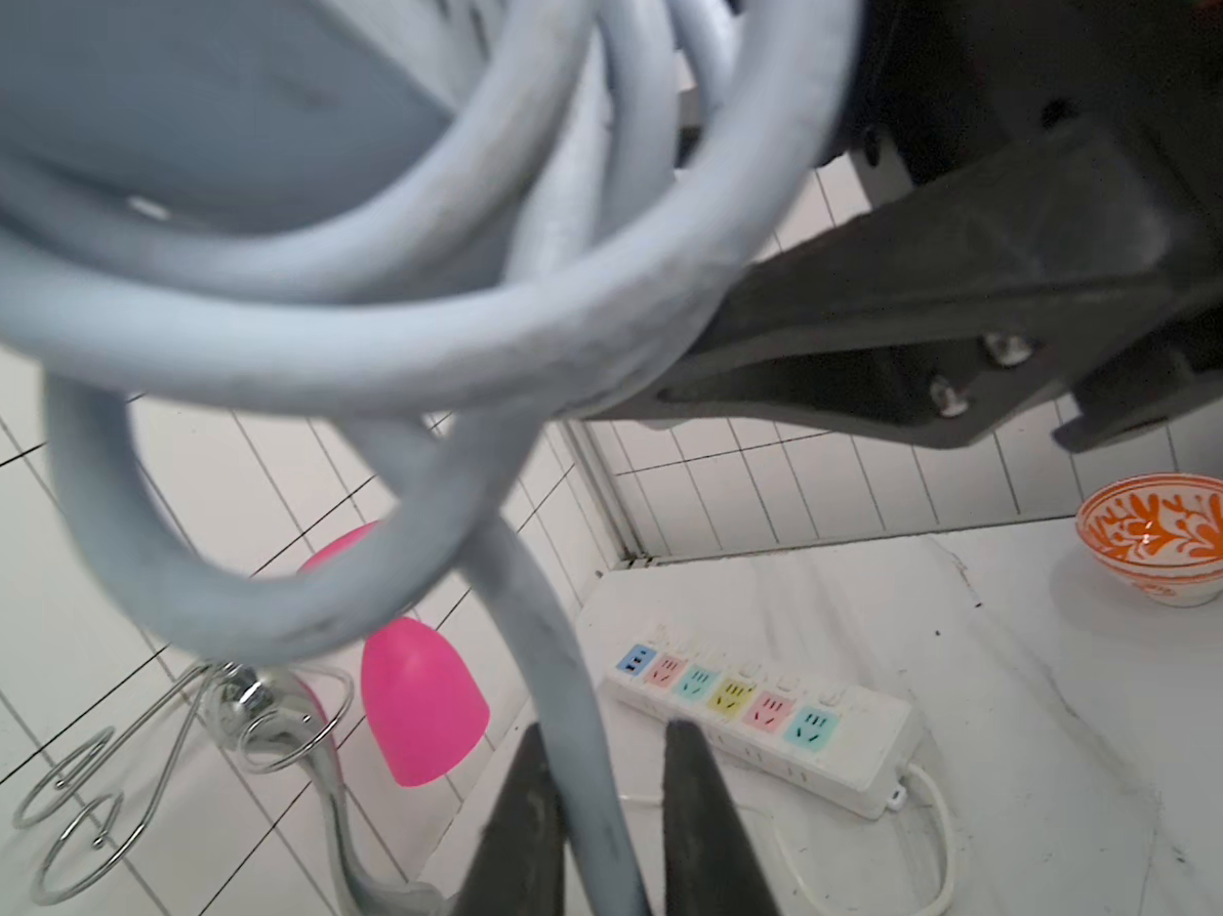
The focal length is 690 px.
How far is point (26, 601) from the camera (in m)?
0.439
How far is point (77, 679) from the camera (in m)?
0.453
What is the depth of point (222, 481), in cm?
55.7
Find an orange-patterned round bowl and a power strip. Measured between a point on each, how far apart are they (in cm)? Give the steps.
Orange-patterned round bowl: pixel (1172, 529), depth ~ 54.2 cm
Power strip: pixel (829, 734), depth ~ 50.6 cm
Gap across the image ~ 31.0 cm
Depth gap = 54.2 - 50.6 = 3.6 cm
Total distance = sqrt(gap across the image**2 + depth gap**2) = sqrt(31.0**2 + 3.6**2) = 31.2 cm
